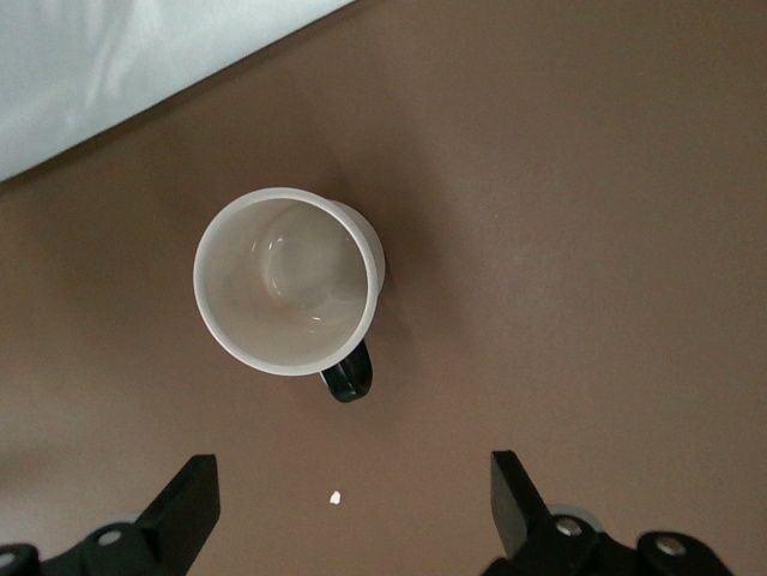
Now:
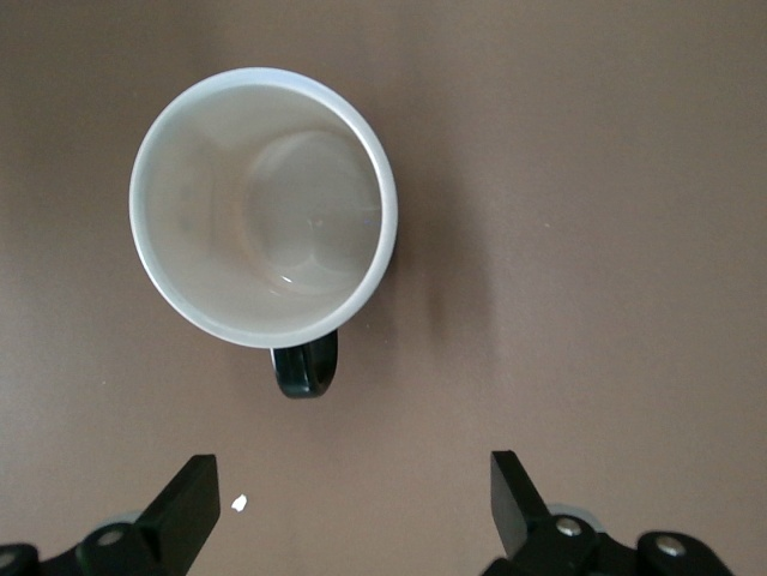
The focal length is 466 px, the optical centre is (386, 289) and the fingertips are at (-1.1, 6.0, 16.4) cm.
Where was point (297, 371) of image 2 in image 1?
[342, 381]
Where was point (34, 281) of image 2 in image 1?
[135, 376]
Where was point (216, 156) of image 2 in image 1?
[240, 250]
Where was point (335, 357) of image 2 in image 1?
[369, 363]
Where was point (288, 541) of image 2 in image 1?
[381, 517]
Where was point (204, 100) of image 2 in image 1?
[223, 224]
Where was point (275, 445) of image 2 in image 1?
[347, 445]
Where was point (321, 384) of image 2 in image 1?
[364, 386]
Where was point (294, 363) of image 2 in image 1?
[338, 376]
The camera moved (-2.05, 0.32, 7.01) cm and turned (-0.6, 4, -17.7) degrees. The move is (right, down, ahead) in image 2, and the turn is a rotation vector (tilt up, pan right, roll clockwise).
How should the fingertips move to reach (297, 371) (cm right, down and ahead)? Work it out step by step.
Match in image 1: (342, 381)
Lens distortion: small
With the camera's turn undone = (342, 381) rotated by (0.6, -4, 17.7) degrees = (284, 354)
Shift in y = 354 - 371 = -17 px
Pixels from centre = 354 - 289 = 65 px
Depth = (focal length * move down - pixels from centre * move ahead) / shift = (466 * 0.32 - 65 * 7.01) / (-17) = (149.12 - 455.65) / (-17) = -306.53 / (-17) = 18.0 cm
Right of the camera = (x - centre x) * depth / focal length = (297 - 386) * 18.0 / 466 = -3.4 cm
Down from the camera = (y - centre y) * depth / focal length = (371 - 289) * 18.0 / 466 = 3.2 cm
Offset = (right, down, depth) - fingertips = (-3.4, 3.2, 18.0) - (-1.1, 6.0, 16.4) = (-2.3, -2.8, 1.6) cm
Between the fingers? no
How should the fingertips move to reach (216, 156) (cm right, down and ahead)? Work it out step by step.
Match in image 1: (240, 250)
Lens distortion: small
With the camera's turn undone = (240, 250) rotated by (0.6, -4, 17.7) degrees = (224, 195)
Shift in y = 195 - 156 = 39 px
Pixels from centre = 195 - 289 = -94 px
Depth = (focal length * move down - pixels from centre * move ahead) / shift = (466 * 0.32 - (-94) * 7.01) / 39 = (149.12 - (-658.94)) / 39 = 808.06 / 39 = 20.7 cm
Right of the camera = (x - centre x) * depth / focal length = (216 - 386) * 20.7 / 466 = -7.6 cm
Down from the camera = (y - centre y) * depth / focal length = (156 - 289) * 20.7 / 466 = -5.9 cm
Offset = (right, down, depth) - fingertips = (-7.6, -5.9, 20.7) - (-1.1, 6.0, 16.4) = (-6.5, -11.9, 4.3) cm
Between the fingers? no
